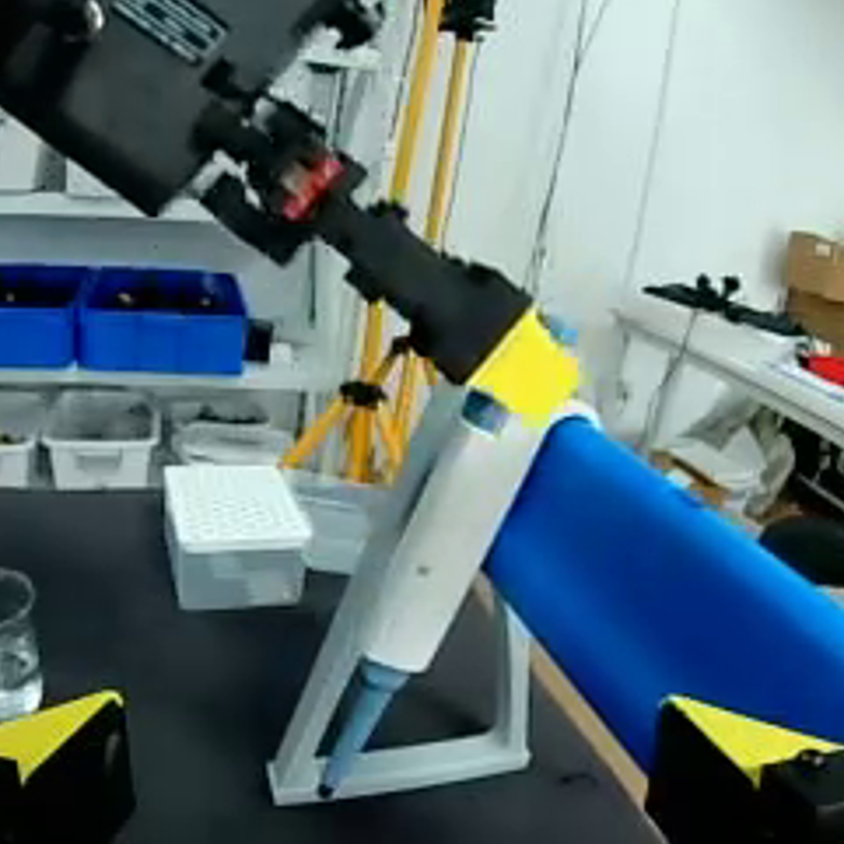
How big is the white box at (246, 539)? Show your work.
Actual size: about 10.7 cm
Edge pixels: (169, 539), (309, 539)
Size in the image = 309 - 169 = 140 px
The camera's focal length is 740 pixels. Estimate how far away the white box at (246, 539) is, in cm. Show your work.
Distance = focal length * actual size / size in the image = 740 * 10.7 / 140 = 56.6 cm
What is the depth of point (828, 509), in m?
2.856
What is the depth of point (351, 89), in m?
1.945
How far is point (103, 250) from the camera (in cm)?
210.5
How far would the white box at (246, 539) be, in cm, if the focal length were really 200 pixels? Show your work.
Distance = focal length * actual size / size in the image = 200 * 10.7 / 140 = 15.3 cm
